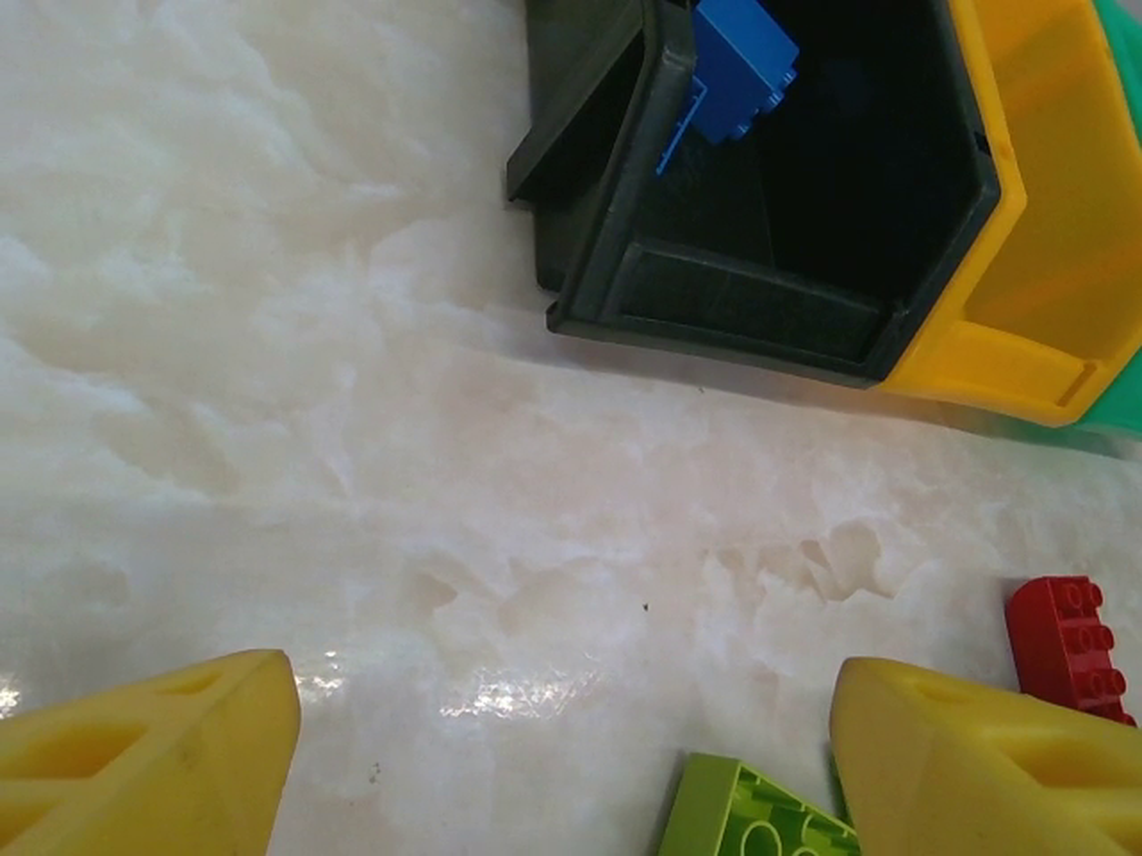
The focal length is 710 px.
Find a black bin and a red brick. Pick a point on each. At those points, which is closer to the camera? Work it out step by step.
Black bin: at (768, 304), depth: about 19.5 cm
Red brick: at (1071, 644), depth: about 26.0 cm
Compare the depths: 19.5 < 26.0
Closer: black bin
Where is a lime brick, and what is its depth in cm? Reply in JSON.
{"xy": [759, 823], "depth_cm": 16.9}
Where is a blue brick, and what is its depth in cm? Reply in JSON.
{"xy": [741, 74], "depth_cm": 23.6}
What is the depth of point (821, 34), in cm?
25.1
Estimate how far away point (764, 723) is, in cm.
20.5
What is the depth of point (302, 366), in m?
0.17
